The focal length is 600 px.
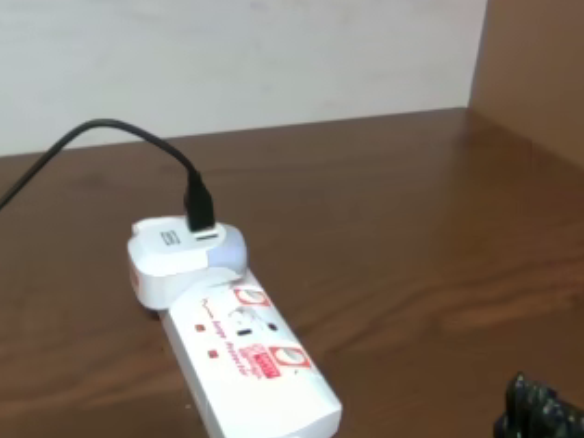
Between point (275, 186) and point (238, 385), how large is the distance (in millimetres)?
273

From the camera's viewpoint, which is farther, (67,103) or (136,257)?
(67,103)

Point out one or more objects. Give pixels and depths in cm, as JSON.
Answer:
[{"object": "white adapter", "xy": [177, 255], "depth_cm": 33.7}]

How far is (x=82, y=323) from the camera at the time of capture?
0.358 metres

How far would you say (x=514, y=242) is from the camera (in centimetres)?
49.7

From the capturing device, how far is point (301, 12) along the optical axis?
61.8 cm

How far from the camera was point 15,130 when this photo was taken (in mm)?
550

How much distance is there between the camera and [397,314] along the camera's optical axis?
40.2 cm

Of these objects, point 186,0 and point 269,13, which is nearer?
point 186,0

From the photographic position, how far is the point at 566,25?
0.612 meters

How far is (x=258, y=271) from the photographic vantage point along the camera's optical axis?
42.7 cm

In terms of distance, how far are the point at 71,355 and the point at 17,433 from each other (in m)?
0.059

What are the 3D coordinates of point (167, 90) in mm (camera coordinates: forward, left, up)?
(597, 126, 130)

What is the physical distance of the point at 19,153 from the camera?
1.843ft

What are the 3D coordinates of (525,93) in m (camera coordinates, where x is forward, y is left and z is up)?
(0.671, -0.234, 0.128)

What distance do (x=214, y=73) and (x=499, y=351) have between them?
1.244 ft

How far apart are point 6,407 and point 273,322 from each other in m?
0.152

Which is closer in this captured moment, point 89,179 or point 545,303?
point 545,303
